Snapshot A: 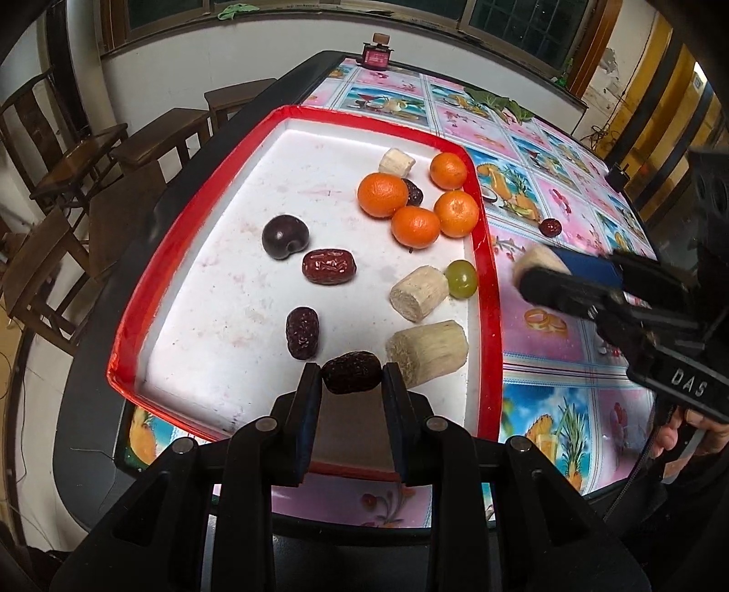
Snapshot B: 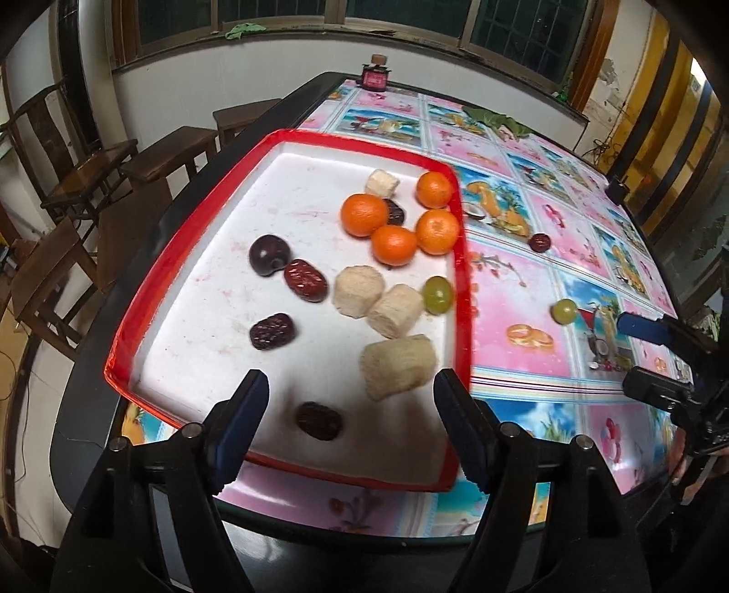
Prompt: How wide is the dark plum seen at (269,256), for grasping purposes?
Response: 2.9 cm.

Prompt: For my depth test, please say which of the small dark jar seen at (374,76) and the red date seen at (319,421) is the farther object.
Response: The small dark jar.

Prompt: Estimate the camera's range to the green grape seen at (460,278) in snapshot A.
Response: 17.1 cm.

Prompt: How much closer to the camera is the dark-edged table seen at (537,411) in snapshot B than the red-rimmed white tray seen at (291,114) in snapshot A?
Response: 8.8 cm.

